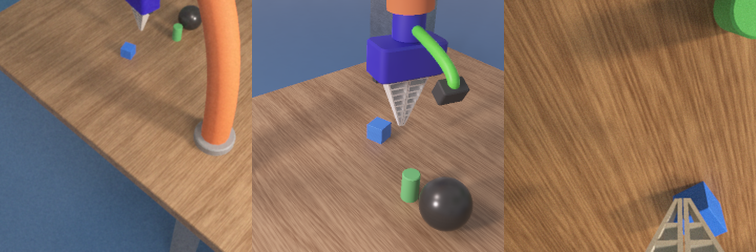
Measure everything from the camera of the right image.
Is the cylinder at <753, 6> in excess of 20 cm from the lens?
no

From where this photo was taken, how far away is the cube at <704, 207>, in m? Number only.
0.158

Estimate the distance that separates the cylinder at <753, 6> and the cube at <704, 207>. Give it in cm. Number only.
12.6

